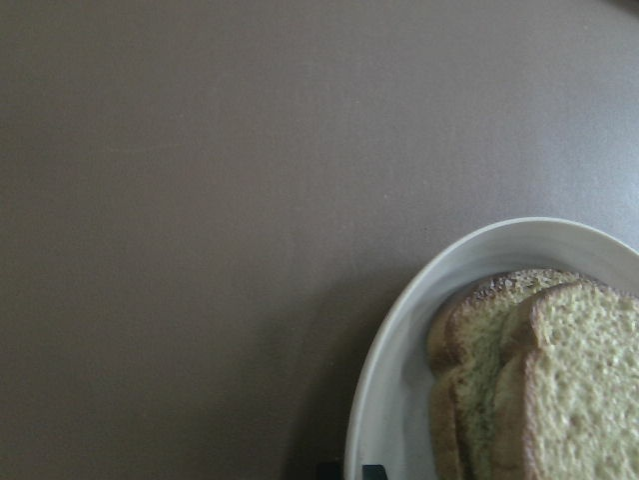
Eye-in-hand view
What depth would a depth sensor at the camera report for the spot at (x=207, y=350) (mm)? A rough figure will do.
The camera's distance to the spot at (x=207, y=350) comes out to 159 mm.
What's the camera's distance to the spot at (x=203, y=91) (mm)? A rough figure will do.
The spot at (x=203, y=91) is at a depth of 184 mm.
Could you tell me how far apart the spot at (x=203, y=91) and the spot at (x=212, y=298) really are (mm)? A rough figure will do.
The actual distance between the spot at (x=203, y=91) and the spot at (x=212, y=298) is close to 82 mm.
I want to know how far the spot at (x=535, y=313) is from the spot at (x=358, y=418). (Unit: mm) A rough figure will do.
The straight-line distance between the spot at (x=535, y=313) and the spot at (x=358, y=418) is 73 mm.
